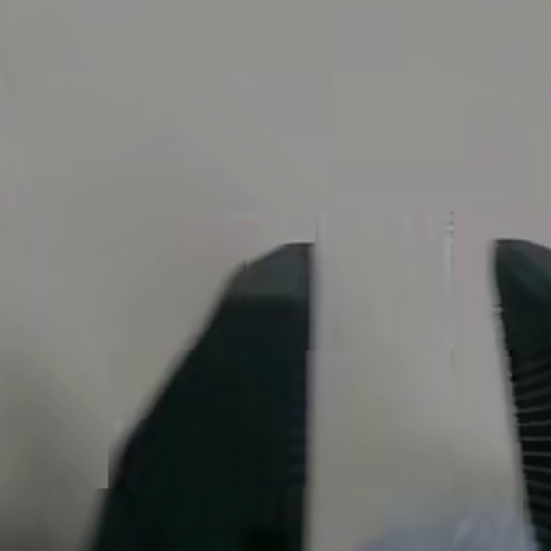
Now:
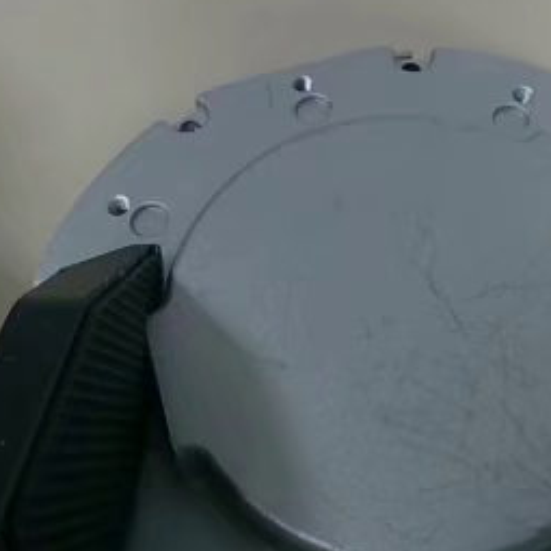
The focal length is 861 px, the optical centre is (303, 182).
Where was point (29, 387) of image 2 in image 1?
on the gripper
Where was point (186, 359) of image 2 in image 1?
out of view
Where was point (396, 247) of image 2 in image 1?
out of view
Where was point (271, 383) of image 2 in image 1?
out of view
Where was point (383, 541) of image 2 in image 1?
out of view
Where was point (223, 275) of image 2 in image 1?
out of view
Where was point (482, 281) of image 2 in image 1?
out of view
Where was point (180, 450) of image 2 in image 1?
out of view
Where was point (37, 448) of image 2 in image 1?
on the gripper
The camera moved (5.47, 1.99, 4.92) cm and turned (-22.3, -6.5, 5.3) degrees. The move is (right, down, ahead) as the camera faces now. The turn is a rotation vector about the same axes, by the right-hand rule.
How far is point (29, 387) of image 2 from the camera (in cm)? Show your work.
In image 1: it moves with the camera, so can't triangulate
Estimated depth ≈ 6.6 cm
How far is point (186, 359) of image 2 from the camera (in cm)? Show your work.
In image 1: out of view, so can't triangulate
Estimated depth ≈ 8.9 cm
